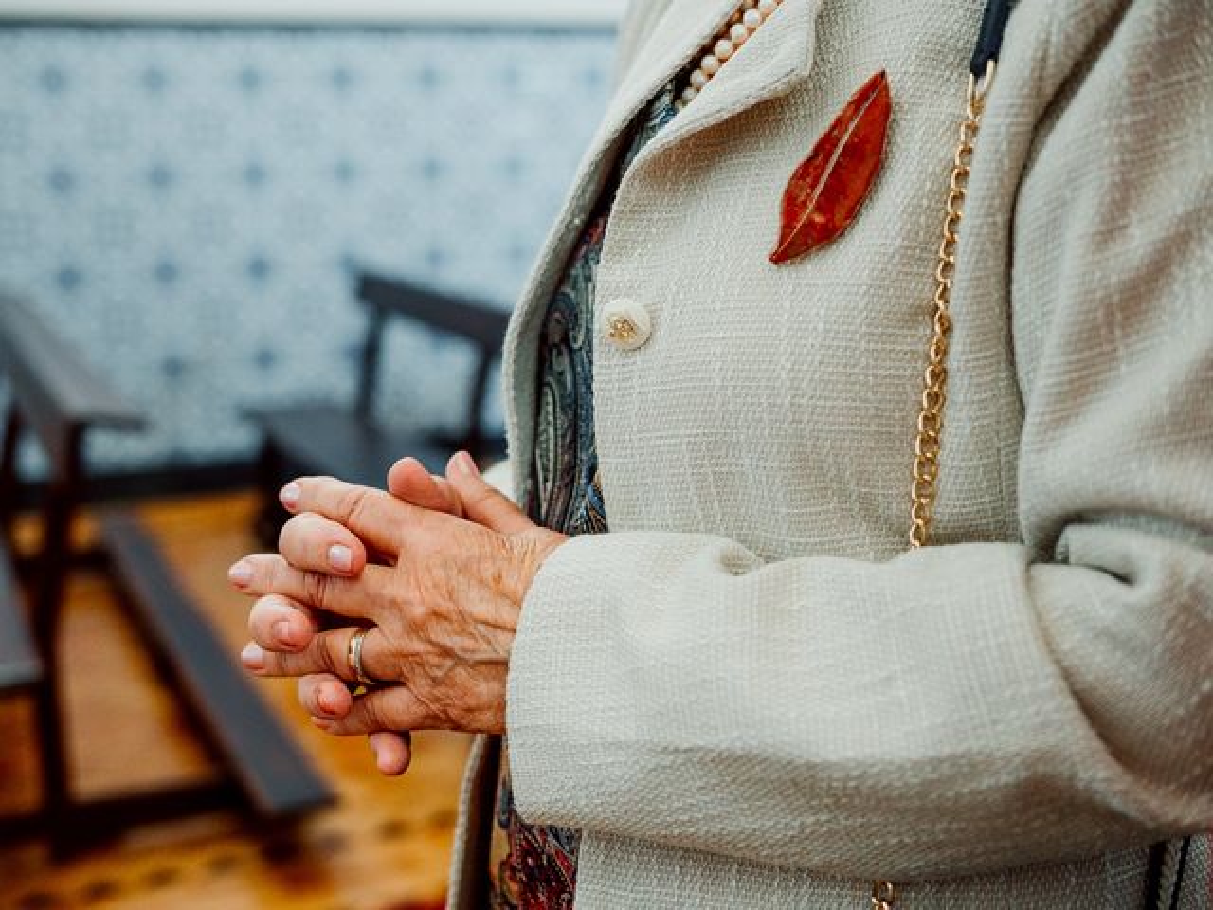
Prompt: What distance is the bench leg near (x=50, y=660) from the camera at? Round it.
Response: 104 inches from the camera.

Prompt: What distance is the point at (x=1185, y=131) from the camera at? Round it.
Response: 49 inches from the camera.

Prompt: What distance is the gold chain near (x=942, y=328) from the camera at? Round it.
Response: 52 inches from the camera.

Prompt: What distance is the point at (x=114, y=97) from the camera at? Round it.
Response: 150 inches from the camera.

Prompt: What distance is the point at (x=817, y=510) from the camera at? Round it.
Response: 53 inches from the camera.

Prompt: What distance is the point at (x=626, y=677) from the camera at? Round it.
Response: 52 inches from the camera.

